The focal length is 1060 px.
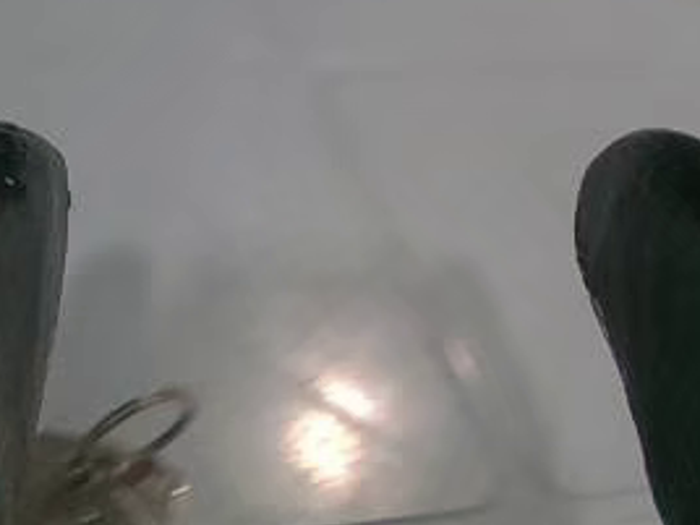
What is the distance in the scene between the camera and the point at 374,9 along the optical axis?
0.827 ft

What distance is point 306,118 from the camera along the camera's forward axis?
221mm

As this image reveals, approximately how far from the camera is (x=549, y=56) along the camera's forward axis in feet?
0.87

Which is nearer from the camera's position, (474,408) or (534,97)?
(474,408)

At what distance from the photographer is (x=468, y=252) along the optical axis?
0.698ft

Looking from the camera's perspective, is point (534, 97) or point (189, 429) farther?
point (534, 97)

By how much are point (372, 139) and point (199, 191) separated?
0.143 feet

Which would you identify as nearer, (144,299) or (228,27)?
(144,299)

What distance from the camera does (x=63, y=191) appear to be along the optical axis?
0.10 meters

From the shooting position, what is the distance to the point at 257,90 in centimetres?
22.1

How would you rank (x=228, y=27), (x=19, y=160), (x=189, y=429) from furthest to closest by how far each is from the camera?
1. (x=228, y=27)
2. (x=189, y=429)
3. (x=19, y=160)

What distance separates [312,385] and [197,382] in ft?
0.07

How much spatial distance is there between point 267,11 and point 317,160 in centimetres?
4.6

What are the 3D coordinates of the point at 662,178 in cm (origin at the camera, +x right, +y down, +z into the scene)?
(2.6, -0.7, 9.3)

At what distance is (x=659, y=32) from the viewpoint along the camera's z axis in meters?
0.29

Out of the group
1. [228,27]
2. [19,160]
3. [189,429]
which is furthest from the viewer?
[228,27]

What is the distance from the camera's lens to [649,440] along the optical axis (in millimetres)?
98

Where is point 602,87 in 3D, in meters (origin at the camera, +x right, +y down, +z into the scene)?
(0.061, -0.043, 0.263)

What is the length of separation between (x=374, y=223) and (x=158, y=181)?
0.04 meters

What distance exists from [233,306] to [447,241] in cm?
5.0

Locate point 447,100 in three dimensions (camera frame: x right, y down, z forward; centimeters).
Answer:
(2.2, -3.7, 24.0)

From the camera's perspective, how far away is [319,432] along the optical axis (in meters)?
0.18

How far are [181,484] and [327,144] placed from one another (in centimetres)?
8.3
